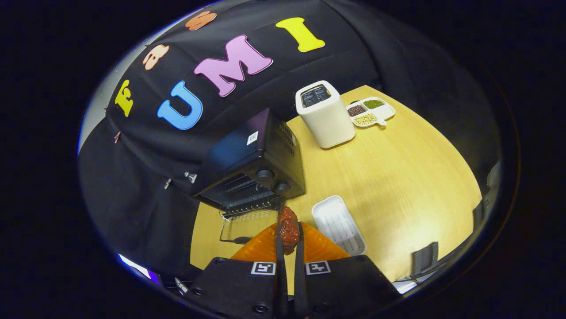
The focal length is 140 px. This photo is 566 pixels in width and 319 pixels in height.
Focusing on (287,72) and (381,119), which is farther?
(287,72)

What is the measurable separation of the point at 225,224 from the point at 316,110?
21.30 inches

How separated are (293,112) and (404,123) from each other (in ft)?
1.946

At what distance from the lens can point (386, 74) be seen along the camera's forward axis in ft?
1.825

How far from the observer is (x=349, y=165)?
1.200 feet

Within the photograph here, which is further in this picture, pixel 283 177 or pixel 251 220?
pixel 251 220

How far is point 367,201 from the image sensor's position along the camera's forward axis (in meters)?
0.276

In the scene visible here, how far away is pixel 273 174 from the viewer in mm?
301

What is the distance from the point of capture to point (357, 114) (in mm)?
428

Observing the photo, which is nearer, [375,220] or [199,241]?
[375,220]

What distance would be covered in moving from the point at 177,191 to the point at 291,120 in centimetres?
109.6

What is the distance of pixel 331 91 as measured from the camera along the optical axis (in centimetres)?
33.2

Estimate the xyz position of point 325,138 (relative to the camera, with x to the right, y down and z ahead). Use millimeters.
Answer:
(110, -87, 398)

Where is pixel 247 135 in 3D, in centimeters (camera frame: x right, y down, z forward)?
(-10.0, -8.6, 35.0)

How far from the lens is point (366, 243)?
0.707 ft

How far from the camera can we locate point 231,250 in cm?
37.8

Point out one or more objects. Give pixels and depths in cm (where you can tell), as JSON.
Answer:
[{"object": "reddish-brown food", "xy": [288, 230]}, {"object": "toaster oven", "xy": [254, 166], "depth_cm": 27.9}]

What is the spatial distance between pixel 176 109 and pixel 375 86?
4.136ft
